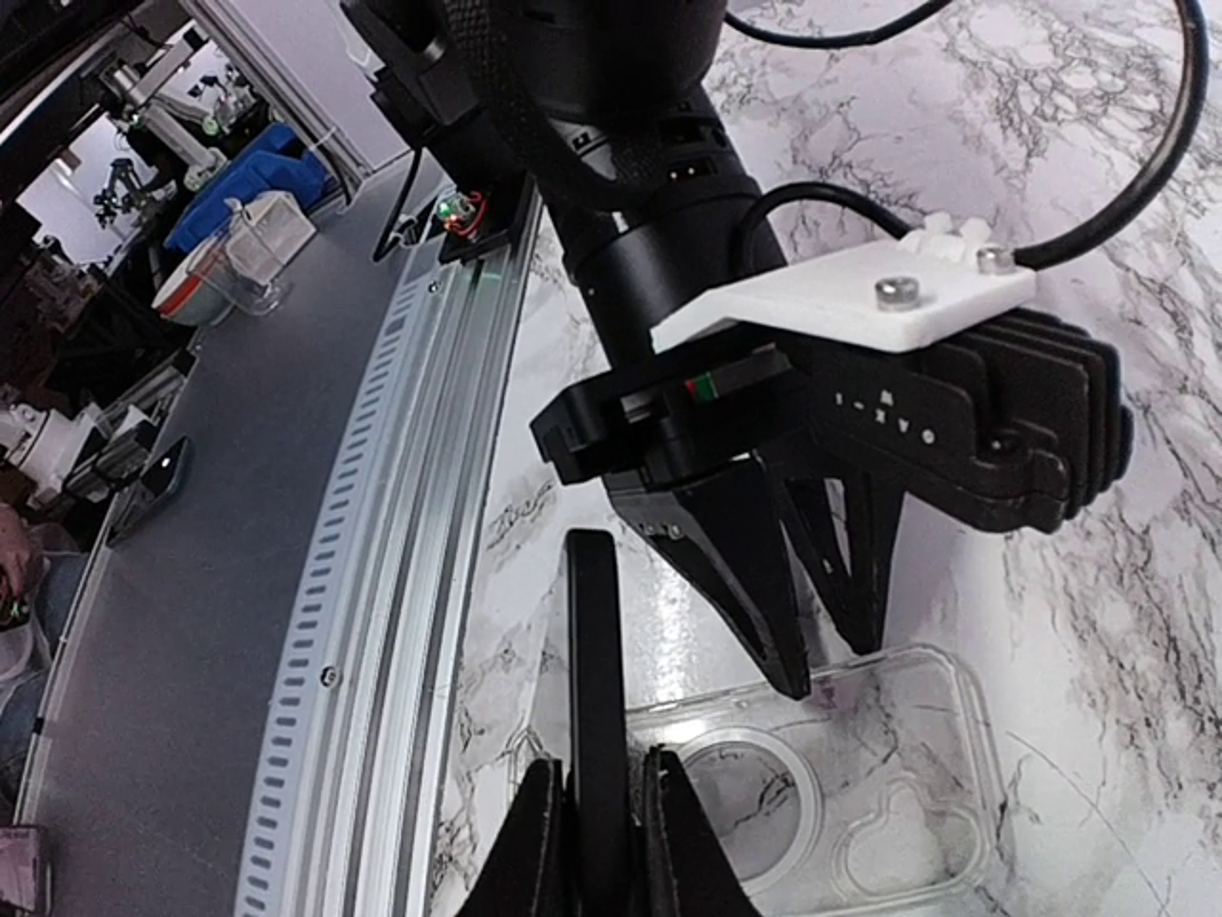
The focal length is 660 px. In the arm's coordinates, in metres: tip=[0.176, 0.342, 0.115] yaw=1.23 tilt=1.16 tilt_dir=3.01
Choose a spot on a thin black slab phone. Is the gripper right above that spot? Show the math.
Thin black slab phone: at (592, 631)
Going straight down, the gripper lands at: (761, 828)
Error right in the picture ≈ 0.005 m (measured parallel to the ground, though from here the point appears left of the landing spot)
Error up in the picture ≈ 0.023 m
Picture right, in the arm's axes = (cos(yaw), sin(yaw)) = (cos(1.23), sin(1.23)) = (0.334, 0.942)
Picture up, in the arm's axes = (-sin(yaw), cos(yaw)) = (-0.942, 0.334)
Move = error right · picture right + error up · picture up = 0.005 · (0.334, 0.942) + 0.023 · (-0.942, 0.334) = (-0.020, 0.012) m
New position = tip + move = (0.176, 0.342) + (-0.020, 0.012) = (0.156, 0.354) m
Length of the move = √((-0.020)² + 0.012²) = 0.023 m
Lined up (within 0.02 m)? 0.023 ≥ 0.02, so no
